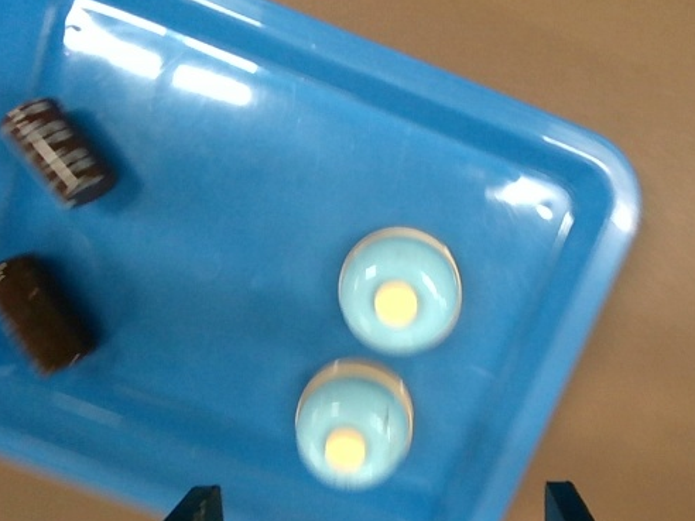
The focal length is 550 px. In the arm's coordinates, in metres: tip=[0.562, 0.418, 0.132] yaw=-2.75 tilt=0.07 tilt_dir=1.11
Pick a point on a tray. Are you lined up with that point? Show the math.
Tray: pixel (267, 137)
Spot straight below the gripper: (411, 360)
Error right in the picture ≈ -0.072 m
Error up in the picture ≈ 0.121 m
Picture right, in the arm's axes = (cos(yaw), sin(yaw)) = (cos(-2.75), sin(-2.75)) = (-0.924, -0.382)
Picture up, in the arm's axes = (-sin(yaw), cos(yaw)) = (0.382, -0.924)
Move = error right × picture right + error up × picture up = -0.072 × (-0.924, -0.382) + 0.121 × (0.382, -0.924) = (0.113, -0.084) m
Goal = tip + move = (0.562, 0.418) + (0.113, -0.084) = (0.675, 0.334) m
Length of the move = √(0.113² + (-0.084)²) = 0.141 m
Lined up (within 0.02 m)? 0.141 ≥ 0.02, so no
